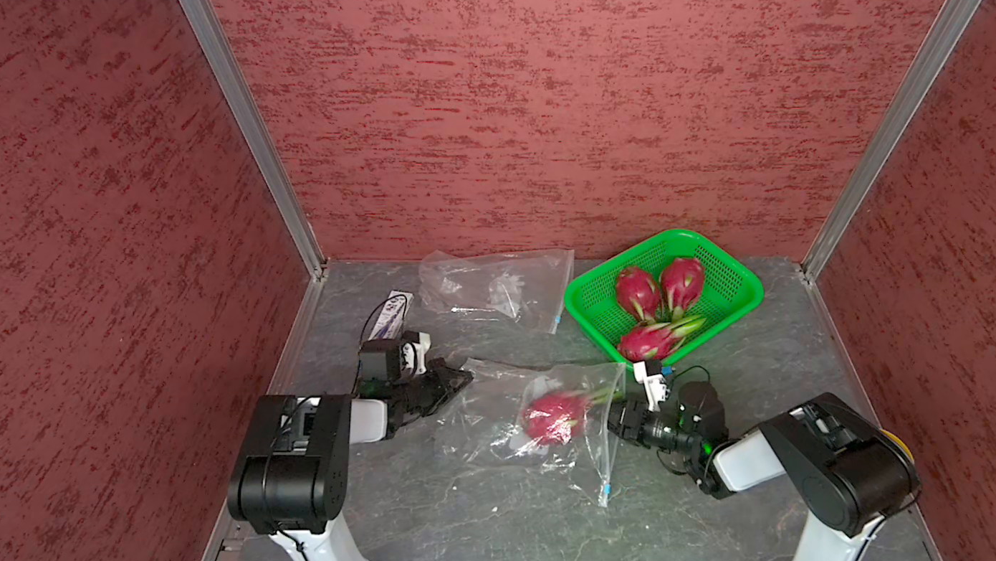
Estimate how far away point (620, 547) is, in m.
0.838
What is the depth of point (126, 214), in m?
0.699
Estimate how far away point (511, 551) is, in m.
0.832
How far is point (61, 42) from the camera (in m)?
0.602
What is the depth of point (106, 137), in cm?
66.8
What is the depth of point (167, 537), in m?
0.784
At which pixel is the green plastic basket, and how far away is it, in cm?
(731, 289), 113.0 cm
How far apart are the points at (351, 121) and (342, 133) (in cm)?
3.8
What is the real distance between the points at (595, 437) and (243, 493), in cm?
52.8
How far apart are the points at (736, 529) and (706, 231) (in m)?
0.635
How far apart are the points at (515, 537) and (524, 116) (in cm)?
74.1
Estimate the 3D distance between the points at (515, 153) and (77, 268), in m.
0.699
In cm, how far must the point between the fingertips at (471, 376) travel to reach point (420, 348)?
10.9
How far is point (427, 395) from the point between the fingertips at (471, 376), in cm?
12.0
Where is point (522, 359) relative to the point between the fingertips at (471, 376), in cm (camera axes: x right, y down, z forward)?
9.2, -2.4, 9.3
